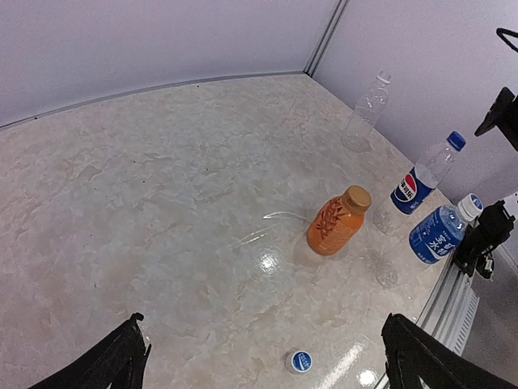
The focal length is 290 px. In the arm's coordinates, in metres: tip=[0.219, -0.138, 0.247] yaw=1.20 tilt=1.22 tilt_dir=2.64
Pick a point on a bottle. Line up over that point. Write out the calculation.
Bottle: at (341, 218)
Spot straight below the gripper: (193, 383)
Offset right in the image ≈ 0.170 m
Offset up in the image ≈ 0.209 m
Image right, in the arm's axes = (cos(yaw), sin(yaw)) = (cos(1.20), sin(1.20)) = (0.362, 0.932)
Image up, in the arm's axes = (-sin(yaw), cos(yaw)) = (-0.932, 0.362)
Move = offset right * image right + offset up * image up = 0.170 * (0.362, 0.932) + 0.209 * (-0.932, 0.362) = (-0.133, 0.234) m
Target = tip + move = (0.219, -0.138) + (-0.133, 0.234) = (0.086, 0.096) m
Distance to move = sqrt((-0.133)^2 + 0.234^2) = 0.269 m
Lined up before moving (within 0.02 m)? 0.269 >= 0.02, so no
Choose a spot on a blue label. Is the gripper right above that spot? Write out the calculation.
Blue label: at (410, 192)
Spot straight below the gripper: (193, 383)
Offset right in the image ≈ 0.322 m
Offset up in the image ≈ 0.279 m
Image right, in the arm's axes = (cos(yaw), sin(yaw)) = (cos(1.20), sin(1.20)) = (0.362, 0.932)
Image up, in the arm's axes = (-sin(yaw), cos(yaw)) = (-0.932, 0.362)
Move = offset right * image right + offset up * image up = 0.322 * (0.362, 0.932) + 0.279 * (-0.932, 0.362) = (-0.143, 0.401) m
Target = tip + move = (0.219, -0.138) + (-0.143, 0.401) = (0.076, 0.263) m
Distance to move = sqrt((-0.143)^2 + 0.401^2) = 0.426 m
Lined up (within 0.02 m)? 0.426 >= 0.02, so no
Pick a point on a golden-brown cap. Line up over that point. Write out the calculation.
Golden-brown cap: at (357, 198)
Spot straight below the gripper: (193, 383)
Offset right in the image ≈ 0.180 m
Offset up in the image ≈ 0.220 m
Image right, in the arm's axes = (cos(yaw), sin(yaw)) = (cos(1.20), sin(1.20)) = (0.362, 0.932)
Image up, in the arm's axes = (-sin(yaw), cos(yaw)) = (-0.932, 0.362)
Move = offset right * image right + offset up * image up = 0.180 * (0.362, 0.932) + 0.220 * (-0.932, 0.362) = (-0.140, 0.247) m
Target = tip + move = (0.219, -0.138) + (-0.140, 0.247) = (0.079, 0.109) m
Distance to move = sqrt((-0.140)^2 + 0.247^2) = 0.284 m
Lined up before moving (within 0.02 m)? 0.284 >= 0.02, so no
